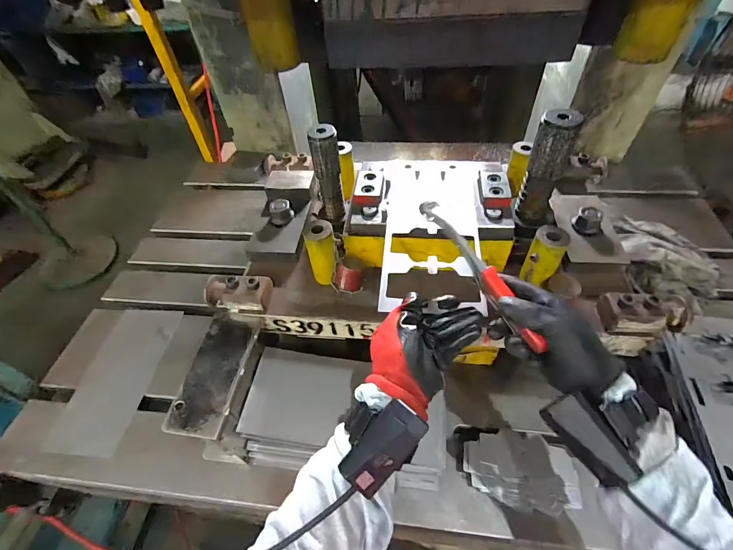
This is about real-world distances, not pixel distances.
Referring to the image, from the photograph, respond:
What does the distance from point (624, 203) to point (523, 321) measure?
2.449ft

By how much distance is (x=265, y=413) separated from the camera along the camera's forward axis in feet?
1.59

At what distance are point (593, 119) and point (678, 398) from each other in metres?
0.65

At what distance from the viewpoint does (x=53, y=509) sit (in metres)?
0.61

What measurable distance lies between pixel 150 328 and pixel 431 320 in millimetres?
534

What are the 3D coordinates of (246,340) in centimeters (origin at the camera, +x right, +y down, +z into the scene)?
(-16.3, 8.9, 49.0)

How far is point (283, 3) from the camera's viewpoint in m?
0.29

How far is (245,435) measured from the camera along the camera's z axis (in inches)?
18.28

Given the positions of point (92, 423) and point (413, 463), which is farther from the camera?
point (92, 423)

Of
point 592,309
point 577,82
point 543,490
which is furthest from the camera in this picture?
point 577,82

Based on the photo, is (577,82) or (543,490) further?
(577,82)

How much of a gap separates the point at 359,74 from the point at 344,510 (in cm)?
222.8

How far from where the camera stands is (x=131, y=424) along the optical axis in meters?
0.59

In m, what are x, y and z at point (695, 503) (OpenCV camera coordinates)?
(0.235, 0.163, 0.257)

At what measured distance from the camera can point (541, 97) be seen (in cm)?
102.7

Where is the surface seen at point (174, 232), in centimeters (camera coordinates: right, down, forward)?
(-42.5, -9.3, 79.7)

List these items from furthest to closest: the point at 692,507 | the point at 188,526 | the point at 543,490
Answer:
the point at 188,526
the point at 543,490
the point at 692,507

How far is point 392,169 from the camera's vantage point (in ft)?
1.89

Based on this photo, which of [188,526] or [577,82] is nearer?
[577,82]

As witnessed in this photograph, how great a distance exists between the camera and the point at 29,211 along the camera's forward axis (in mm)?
2038

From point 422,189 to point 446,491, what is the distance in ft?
1.37

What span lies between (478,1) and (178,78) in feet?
3.25

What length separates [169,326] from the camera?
0.66 meters
